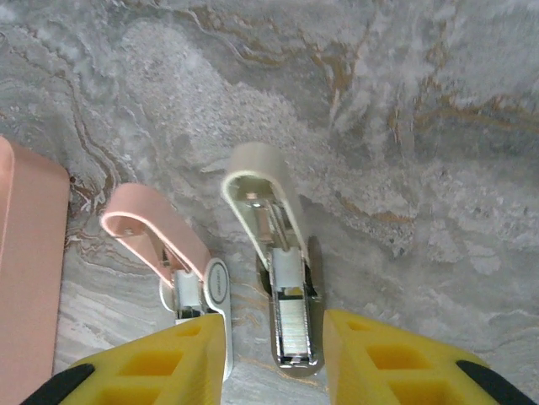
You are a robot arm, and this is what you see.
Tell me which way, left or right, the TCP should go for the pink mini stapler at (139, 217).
Left.

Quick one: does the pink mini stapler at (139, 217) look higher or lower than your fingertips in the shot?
Higher.

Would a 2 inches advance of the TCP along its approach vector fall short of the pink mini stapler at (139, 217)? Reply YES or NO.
NO.

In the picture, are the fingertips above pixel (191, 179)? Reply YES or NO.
NO.

